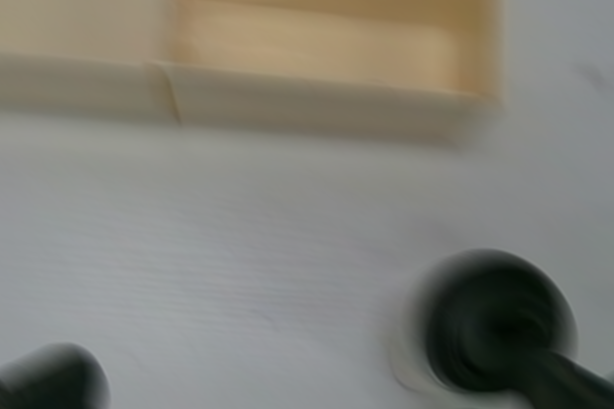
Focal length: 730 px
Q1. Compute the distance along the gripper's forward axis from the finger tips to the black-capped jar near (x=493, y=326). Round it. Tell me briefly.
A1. Close to 0.10 metres.

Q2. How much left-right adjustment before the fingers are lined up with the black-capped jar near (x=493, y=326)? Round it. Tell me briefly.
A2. Something like 0.07 metres to the right.

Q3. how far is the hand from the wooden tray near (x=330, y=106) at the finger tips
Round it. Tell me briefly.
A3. It's 0.26 metres.

